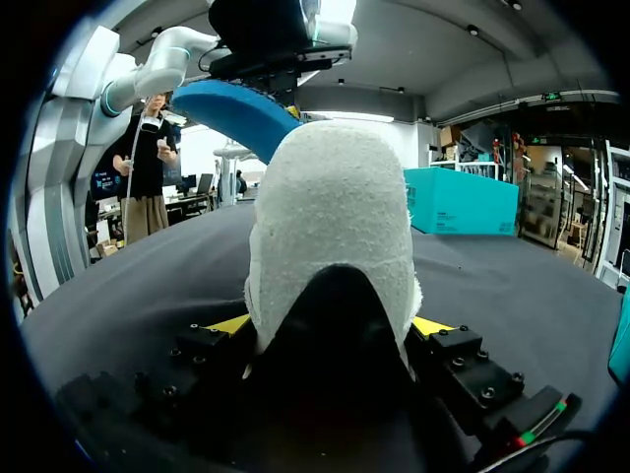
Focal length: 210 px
Tell me if the shoe at (331, 216) is beyond 3.6 centimetres from the camera.
Yes.
What's the depth to pixel (175, 168)?
203.2 centimetres.
What's the distance between pixel (188, 161) and the shoe at (331, 216)?
583.9 centimetres.
